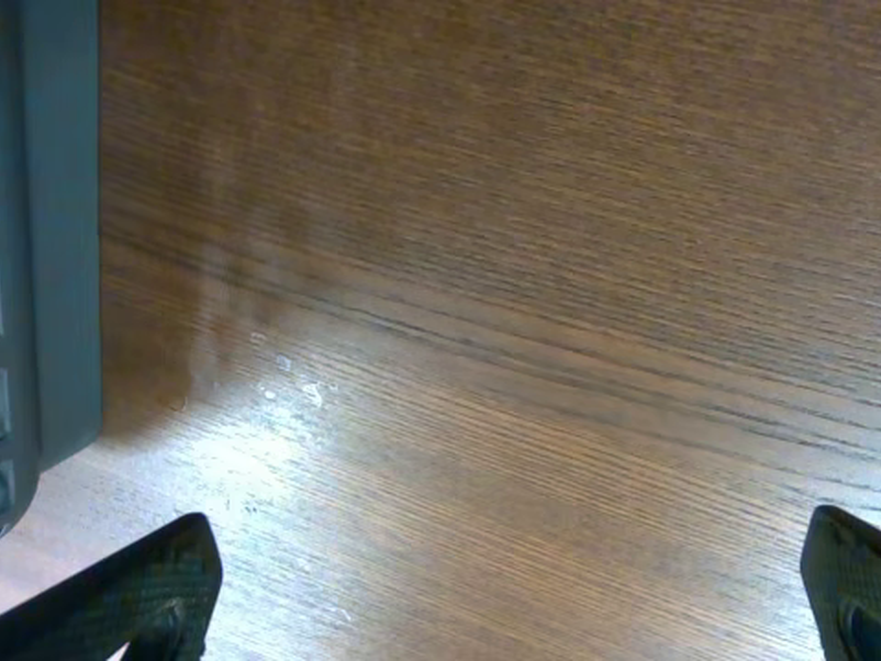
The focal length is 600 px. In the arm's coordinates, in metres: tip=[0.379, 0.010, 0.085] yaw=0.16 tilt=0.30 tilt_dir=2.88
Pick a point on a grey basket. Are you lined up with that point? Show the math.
Grey basket: pixel (19, 239)
Going straight down, the gripper lands at: (595, 348)
Error right in the image ≈ -0.164 m
Error up in the image ≈ 0.030 m
Image right, in the arm's axes = (cos(yaw), sin(yaw)) = (cos(0.16), sin(0.16)) = (0.987, 0.159)
Image up, in the arm's axes = (-sin(yaw), cos(yaw)) = (-0.159, 0.987)
Move = error right × image right + error up × image up = -0.164 × (0.987, 0.159) + 0.030 × (-0.159, 0.987) = (-0.167, 0.004) m
Target = tip + move = (0.379, 0.010) + (-0.167, 0.004) = (0.212, 0.014) m
Length of the move = √((-0.167)² + 0.004²) = 0.167 m
Lined up (within 0.02 m)? 0.167 ≥ 0.02, so no
